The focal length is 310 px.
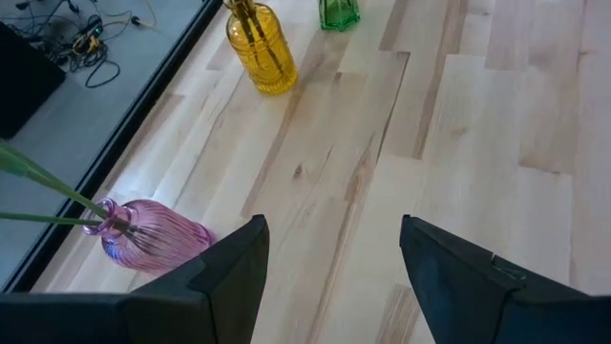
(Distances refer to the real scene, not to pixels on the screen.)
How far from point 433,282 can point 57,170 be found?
2.294m

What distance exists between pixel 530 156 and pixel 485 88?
94mm

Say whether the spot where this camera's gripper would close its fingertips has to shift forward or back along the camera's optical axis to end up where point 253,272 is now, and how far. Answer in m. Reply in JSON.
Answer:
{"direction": "back", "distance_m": 0.024}

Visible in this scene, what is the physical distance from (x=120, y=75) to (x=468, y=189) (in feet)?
7.904

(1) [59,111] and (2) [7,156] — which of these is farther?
(1) [59,111]

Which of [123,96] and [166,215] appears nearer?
[166,215]

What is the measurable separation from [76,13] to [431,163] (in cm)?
347.3

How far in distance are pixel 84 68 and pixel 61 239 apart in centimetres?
245.5

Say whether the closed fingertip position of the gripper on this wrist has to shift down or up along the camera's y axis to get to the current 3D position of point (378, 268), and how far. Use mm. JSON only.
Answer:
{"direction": "down", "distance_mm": 67}

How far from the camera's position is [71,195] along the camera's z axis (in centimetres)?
20.2

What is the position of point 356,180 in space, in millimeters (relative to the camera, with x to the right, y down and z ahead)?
(52, 6, 333)

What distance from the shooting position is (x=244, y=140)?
1.312 feet

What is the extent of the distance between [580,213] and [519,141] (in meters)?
0.082

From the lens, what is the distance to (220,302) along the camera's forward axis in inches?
2.48

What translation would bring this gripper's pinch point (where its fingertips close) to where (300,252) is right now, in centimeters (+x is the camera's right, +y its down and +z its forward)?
(-1.8, 5.9, 20.2)

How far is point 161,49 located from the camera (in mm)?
2124

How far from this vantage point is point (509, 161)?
0.300 meters

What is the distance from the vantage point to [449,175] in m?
0.309

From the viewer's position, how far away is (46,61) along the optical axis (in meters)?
2.145

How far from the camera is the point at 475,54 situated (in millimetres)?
369

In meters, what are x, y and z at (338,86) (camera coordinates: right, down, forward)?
(0.039, -0.115, 0.401)

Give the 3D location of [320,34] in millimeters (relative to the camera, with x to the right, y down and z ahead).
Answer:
(18, -208, 458)

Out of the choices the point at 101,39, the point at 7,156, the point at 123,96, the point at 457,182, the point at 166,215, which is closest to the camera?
the point at 7,156

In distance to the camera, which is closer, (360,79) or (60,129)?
(360,79)

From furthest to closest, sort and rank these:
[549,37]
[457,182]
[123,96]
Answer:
[123,96], [549,37], [457,182]

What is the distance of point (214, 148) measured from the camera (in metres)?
0.407

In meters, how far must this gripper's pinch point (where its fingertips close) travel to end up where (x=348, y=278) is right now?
0.197
